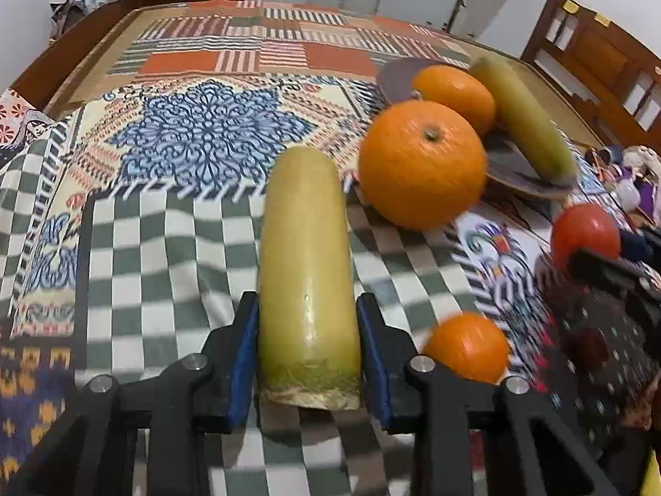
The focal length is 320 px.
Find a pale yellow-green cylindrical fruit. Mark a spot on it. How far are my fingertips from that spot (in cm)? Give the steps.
Where the fingertips would meet: pixel (310, 305), depth: about 13.1 cm
Pale yellow-green cylindrical fruit: pixel (305, 261), depth: about 11.0 cm
Ahead = object depth - fingertip depth = 11.0 - 13.1 = -2.1 cm
Right of the fingertips: about -0.2 cm
Down from the fingertips: about -2.1 cm
Distance = sqrt(ahead^2 + right^2 + down^2) = sqrt((-2.1)^2 + (-0.2)^2 + (-2.1)^2) = 3.0 cm
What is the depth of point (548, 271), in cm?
16.5
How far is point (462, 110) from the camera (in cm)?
18.2
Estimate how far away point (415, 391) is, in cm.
7.0
